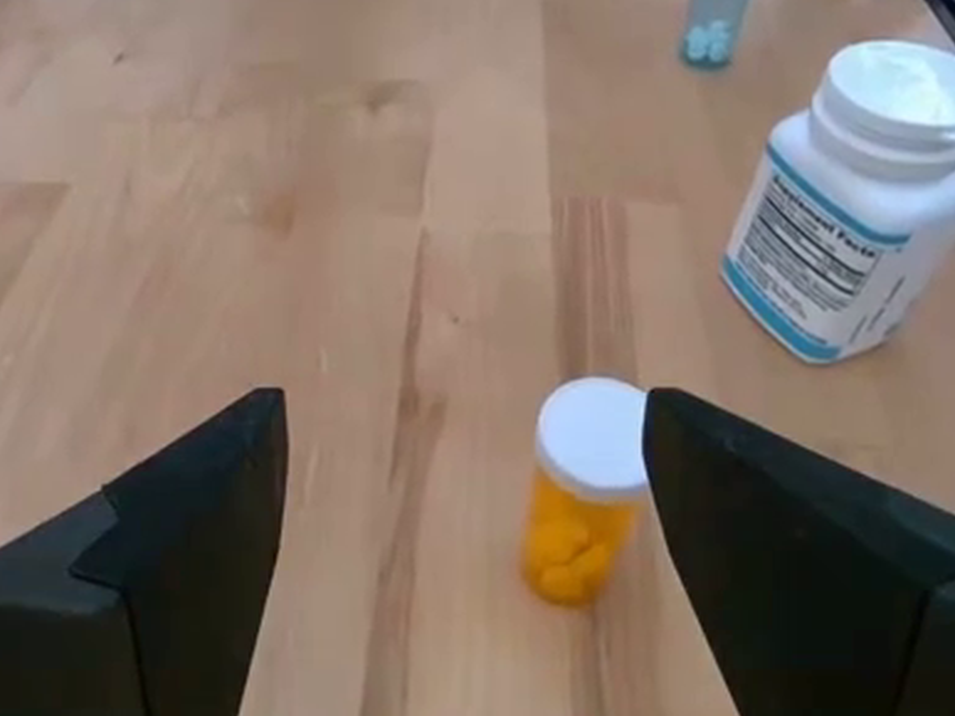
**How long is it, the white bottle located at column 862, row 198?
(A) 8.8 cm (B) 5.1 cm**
A

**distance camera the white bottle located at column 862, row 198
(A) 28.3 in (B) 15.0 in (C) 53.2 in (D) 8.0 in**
D

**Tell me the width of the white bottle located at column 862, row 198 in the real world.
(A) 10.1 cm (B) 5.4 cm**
B

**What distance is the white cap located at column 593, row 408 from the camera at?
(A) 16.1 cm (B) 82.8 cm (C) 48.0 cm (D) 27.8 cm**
A

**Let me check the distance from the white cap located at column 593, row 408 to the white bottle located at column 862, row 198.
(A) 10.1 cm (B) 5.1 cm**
A

